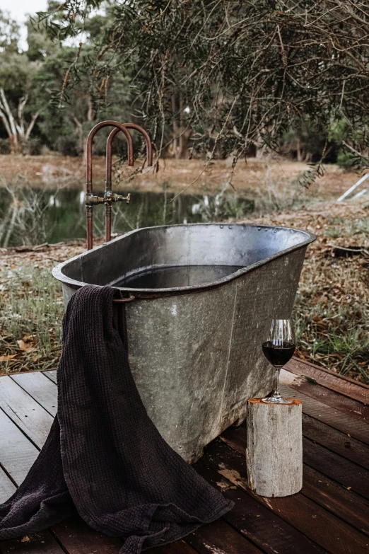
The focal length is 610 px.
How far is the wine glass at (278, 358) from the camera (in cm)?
190.8
